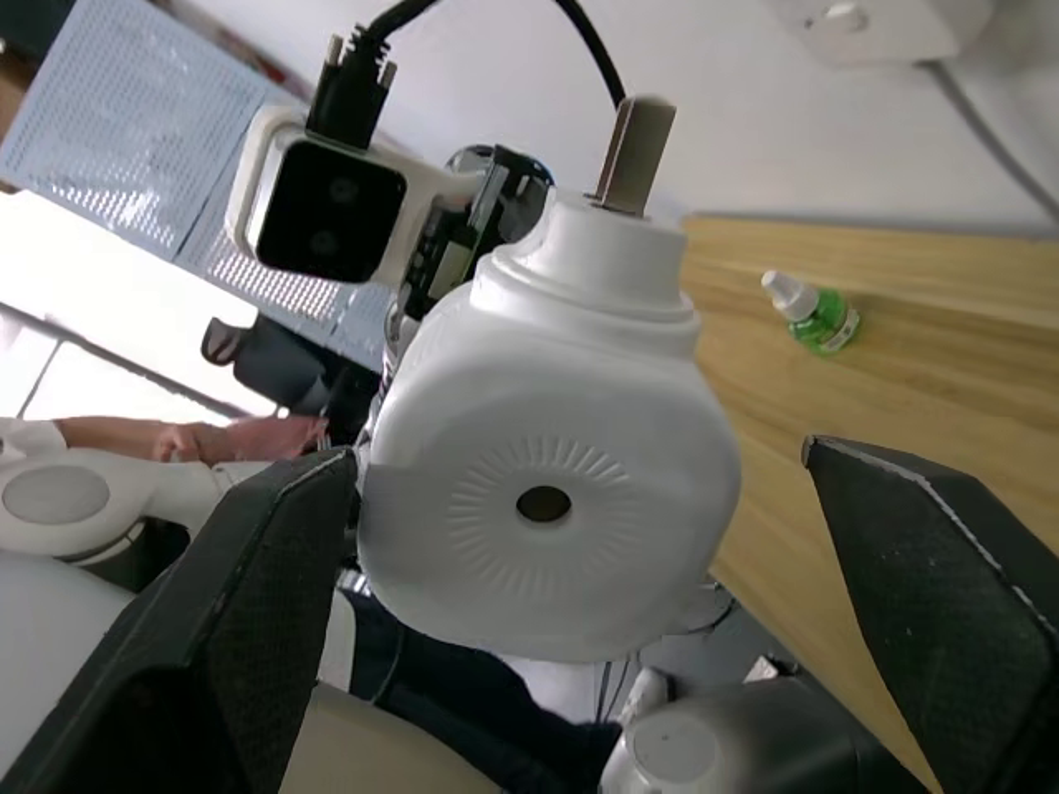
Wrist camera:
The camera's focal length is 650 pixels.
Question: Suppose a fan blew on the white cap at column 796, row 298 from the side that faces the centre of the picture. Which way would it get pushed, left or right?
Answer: right

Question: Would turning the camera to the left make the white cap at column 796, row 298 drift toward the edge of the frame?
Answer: yes

